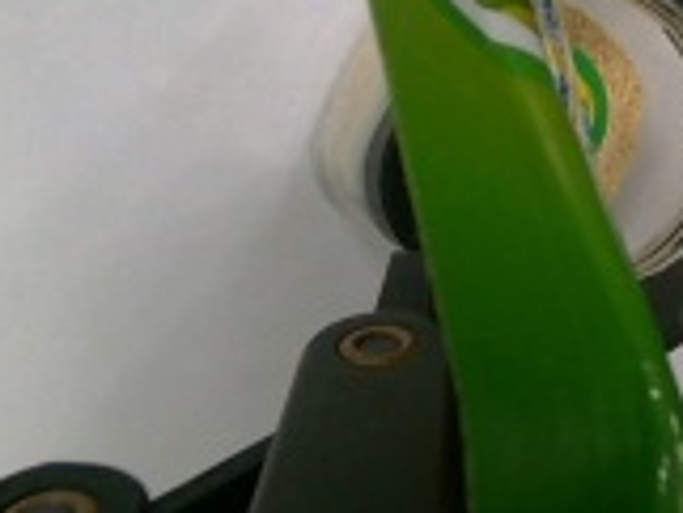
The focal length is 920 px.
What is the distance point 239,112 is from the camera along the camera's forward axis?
0.766 feet

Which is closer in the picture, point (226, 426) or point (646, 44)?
point (646, 44)

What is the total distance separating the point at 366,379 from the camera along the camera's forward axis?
0.245 feet

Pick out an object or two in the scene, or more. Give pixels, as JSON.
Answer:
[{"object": "bag", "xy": [536, 320]}]

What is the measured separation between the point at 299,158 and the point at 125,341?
0.06 m

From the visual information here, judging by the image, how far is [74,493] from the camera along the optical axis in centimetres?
6.9

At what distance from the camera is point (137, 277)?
236 millimetres

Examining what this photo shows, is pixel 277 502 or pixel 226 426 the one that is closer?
pixel 277 502

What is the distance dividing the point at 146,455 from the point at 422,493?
193 millimetres

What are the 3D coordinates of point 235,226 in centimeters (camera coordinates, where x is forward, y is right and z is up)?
(23.9, -2.5, 0.8)

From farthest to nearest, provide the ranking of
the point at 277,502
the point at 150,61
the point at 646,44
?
the point at 150,61
the point at 646,44
the point at 277,502

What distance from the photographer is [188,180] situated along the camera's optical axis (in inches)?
9.23

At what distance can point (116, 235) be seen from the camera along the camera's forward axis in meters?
0.23

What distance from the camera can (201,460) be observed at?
0.813ft

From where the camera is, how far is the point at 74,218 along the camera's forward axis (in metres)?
0.23

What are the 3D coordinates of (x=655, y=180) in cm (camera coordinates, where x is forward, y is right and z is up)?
(18.0, 6.4, 1.5)

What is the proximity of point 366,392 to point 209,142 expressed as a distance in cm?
16.8

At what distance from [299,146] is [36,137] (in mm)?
60
